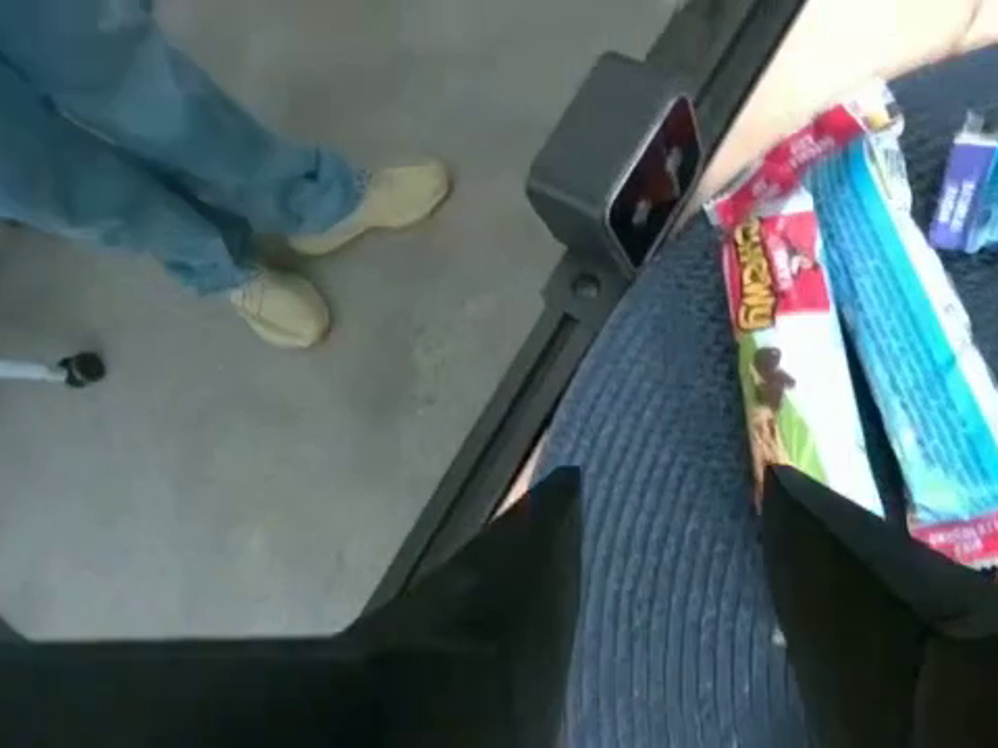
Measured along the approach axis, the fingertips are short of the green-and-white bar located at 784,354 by 7.3 cm.
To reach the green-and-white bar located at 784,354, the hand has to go right.
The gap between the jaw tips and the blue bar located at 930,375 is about 10.1 cm.
